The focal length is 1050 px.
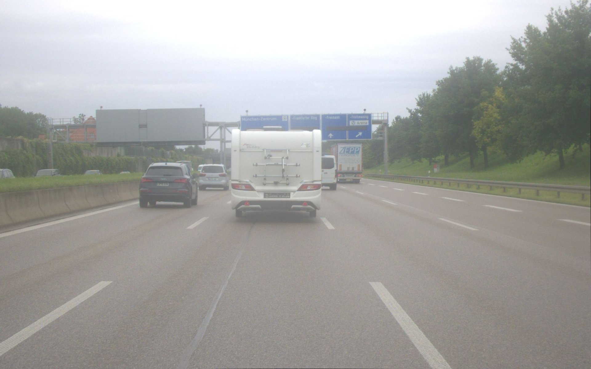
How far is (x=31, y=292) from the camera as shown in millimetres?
12565

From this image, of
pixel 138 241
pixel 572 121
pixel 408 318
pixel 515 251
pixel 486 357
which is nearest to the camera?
pixel 486 357

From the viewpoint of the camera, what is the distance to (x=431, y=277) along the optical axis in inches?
577

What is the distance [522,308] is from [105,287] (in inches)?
201

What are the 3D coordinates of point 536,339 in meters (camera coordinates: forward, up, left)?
(9.55, -1.43, -2.20)

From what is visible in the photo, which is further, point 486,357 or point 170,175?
point 170,175

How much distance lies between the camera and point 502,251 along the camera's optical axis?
19.3 m

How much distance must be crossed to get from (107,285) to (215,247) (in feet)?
20.7

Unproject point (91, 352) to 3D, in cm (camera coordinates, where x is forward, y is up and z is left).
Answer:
(868, -141, 166)

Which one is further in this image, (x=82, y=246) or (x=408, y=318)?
(x=82, y=246)

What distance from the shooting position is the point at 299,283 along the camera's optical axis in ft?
45.4

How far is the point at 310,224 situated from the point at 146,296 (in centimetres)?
1583

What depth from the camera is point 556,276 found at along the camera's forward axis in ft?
49.5

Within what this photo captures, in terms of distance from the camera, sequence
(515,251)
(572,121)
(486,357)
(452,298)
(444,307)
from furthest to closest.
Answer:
(572,121) → (515,251) → (452,298) → (444,307) → (486,357)

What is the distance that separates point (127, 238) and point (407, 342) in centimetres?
1368

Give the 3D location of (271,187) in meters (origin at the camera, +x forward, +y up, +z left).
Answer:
(27.14, -0.17, 0.57)

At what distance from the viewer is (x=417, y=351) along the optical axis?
349 inches

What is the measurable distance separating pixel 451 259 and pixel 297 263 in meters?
2.73

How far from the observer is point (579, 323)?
34.7 ft

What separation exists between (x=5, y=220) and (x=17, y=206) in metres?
1.20

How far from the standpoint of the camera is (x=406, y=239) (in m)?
22.5

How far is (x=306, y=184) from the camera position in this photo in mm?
27231

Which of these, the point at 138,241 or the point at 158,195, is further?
the point at 158,195
